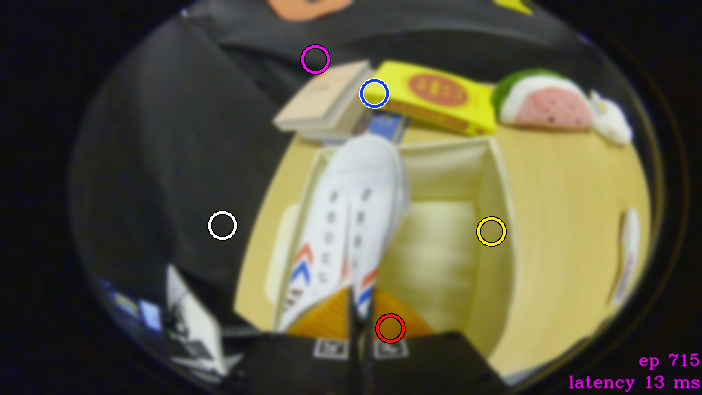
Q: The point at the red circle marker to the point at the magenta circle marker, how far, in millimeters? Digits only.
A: 829
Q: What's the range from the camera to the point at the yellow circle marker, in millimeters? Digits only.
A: 176
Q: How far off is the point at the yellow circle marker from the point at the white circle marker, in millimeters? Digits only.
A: 909
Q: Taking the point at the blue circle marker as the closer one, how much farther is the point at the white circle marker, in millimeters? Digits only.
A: 389
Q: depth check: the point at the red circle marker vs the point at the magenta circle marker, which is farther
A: point at the magenta circle marker
